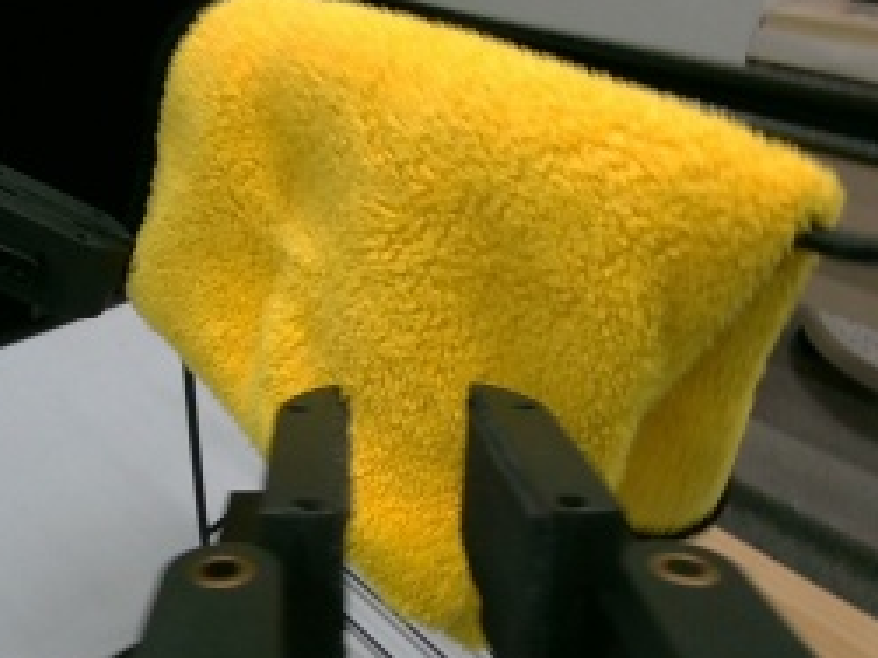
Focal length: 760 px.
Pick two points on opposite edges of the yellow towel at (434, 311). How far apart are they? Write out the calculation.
Real size: about 14.1 cm
Endpoints: (152, 194), (740, 439)
Apparent size = sqrt((740 - 152)^2 + (439 - 194)^2) = 637 px
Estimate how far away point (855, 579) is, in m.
1.21
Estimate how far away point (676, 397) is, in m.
0.13
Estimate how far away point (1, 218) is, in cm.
19.3
